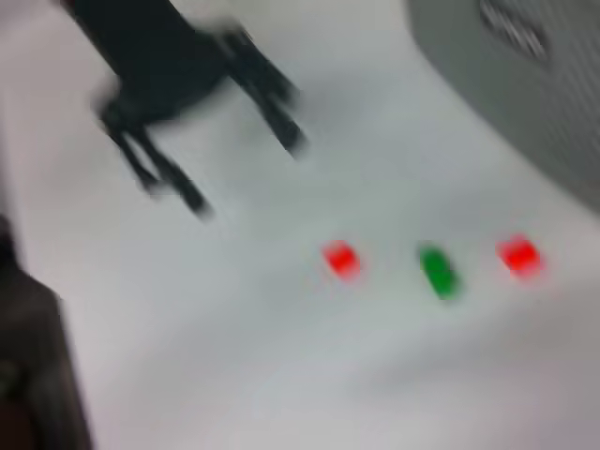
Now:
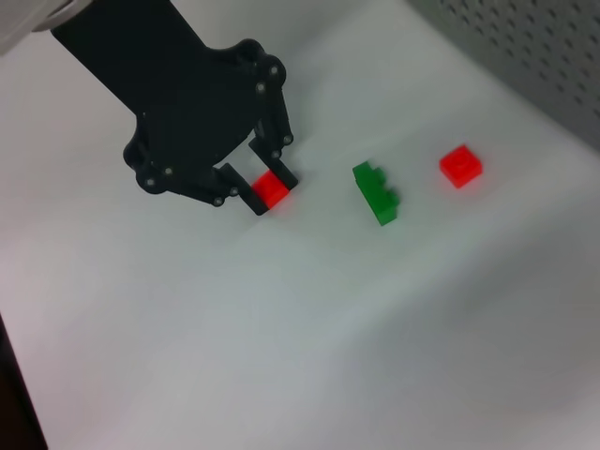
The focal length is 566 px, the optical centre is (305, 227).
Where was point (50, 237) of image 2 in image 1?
[136, 291]
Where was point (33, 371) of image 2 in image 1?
[108, 414]
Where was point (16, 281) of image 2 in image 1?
[101, 328]
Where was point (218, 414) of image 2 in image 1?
out of view
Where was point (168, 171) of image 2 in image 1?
moved
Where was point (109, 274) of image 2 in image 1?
[188, 329]
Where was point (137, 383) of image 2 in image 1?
[205, 436]
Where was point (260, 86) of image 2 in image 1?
moved
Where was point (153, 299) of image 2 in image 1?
[226, 357]
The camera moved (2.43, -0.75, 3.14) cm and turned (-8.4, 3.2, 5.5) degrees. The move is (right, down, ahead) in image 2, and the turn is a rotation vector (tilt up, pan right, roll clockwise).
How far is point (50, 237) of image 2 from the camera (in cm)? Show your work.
Match in image 1: (136, 291)
Lens distortion: small
With the camera's turn undone = (136, 291) rotated by (8.4, -3.2, -5.5) degrees = (105, 226)
Disparity in x = 105 − 50 = 55 px
Pixels from centre = 105 − 305 = -200 px
Depth = (focal length × move right − pixels from centre × move ahead) ÷ disparity = (566 × 2.43 − (-200) × 3.14) ÷ 55 = (1375.38 − (-628)) ÷ 55 = 2003.38 ÷ 55 = 36.4 cm
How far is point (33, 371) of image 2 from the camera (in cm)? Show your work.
Match in image 1: (108, 414)
Lens distortion: small
With the camera's turn undone = (108, 414) rotated by (8.4, -3.2, -5.5) degrees = (95, 347)
Disparity in x = 95 − 33 = 62 px
Pixels from centre = 95 − 305 = -210 px
Depth = (focal length × move right − pixels from centre × move ahead) ÷ disparity = (566 × 2.43 − (-210) × 3.14) ÷ 62 = (1375.38 − (-659.4)) ÷ 62 = 2034.78 ÷ 62 = 32.8 cm
